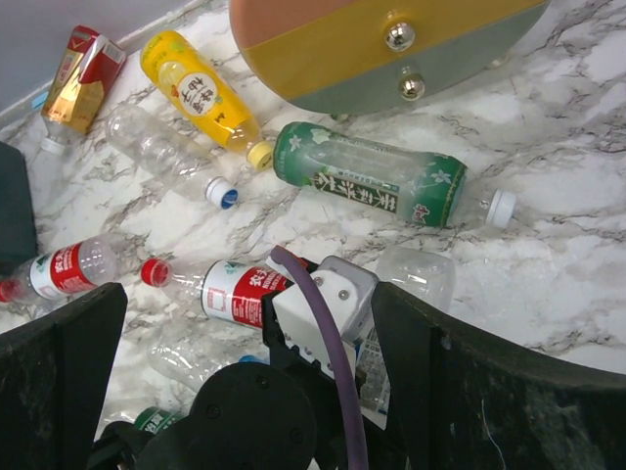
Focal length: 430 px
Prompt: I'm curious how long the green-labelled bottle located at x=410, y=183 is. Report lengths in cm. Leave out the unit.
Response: 22

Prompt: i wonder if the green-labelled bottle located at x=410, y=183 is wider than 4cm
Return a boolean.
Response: True

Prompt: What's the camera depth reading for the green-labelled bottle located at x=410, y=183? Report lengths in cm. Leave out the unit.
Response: 36

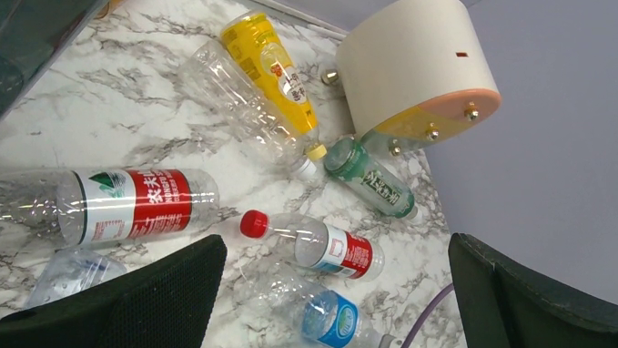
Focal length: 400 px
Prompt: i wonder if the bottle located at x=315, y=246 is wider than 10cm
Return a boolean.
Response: False

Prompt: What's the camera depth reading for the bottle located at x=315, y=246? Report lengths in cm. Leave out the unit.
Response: 50

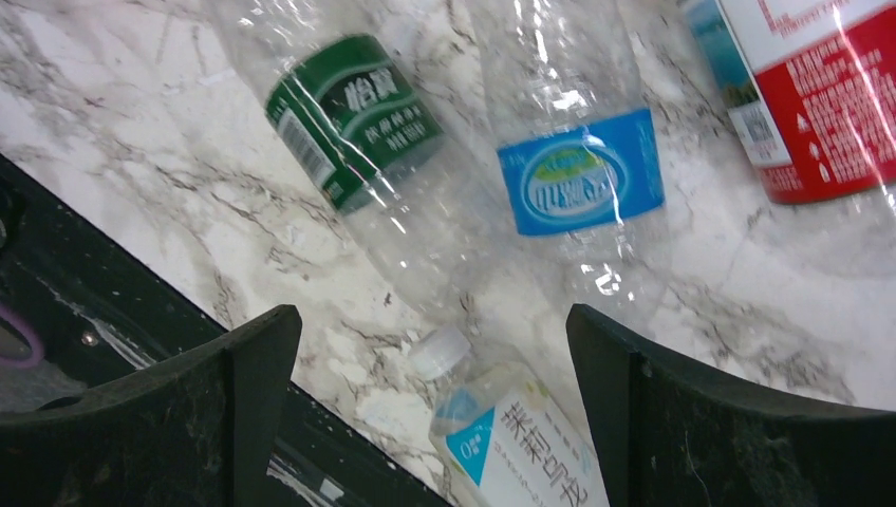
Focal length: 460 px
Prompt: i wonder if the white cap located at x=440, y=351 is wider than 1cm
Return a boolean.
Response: True

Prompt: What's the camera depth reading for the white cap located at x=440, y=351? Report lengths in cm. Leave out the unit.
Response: 23

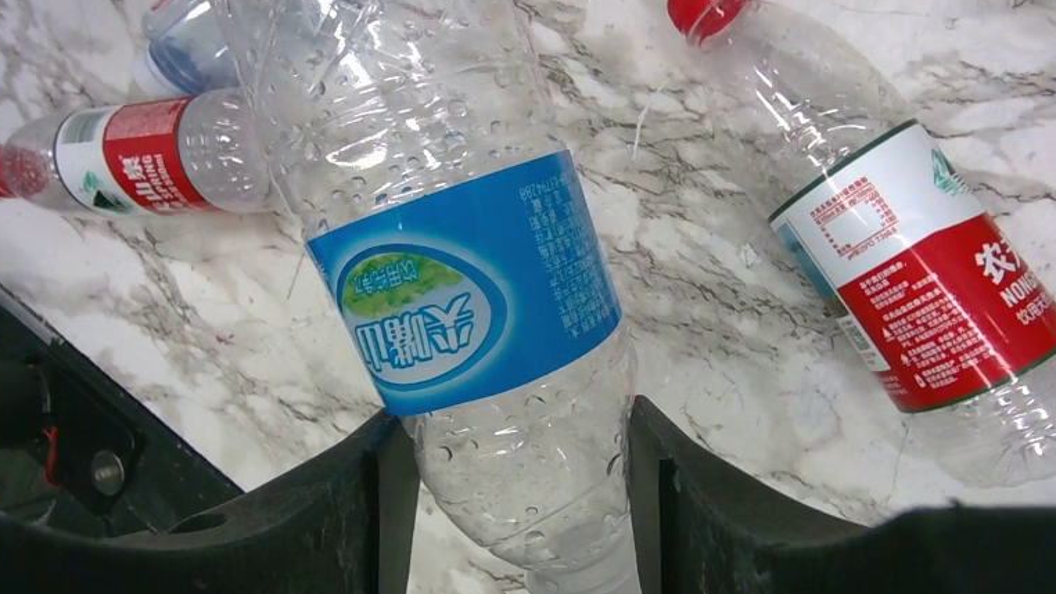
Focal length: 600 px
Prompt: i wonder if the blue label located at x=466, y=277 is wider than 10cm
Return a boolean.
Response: False

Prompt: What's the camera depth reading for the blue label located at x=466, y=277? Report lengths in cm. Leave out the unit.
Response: 11

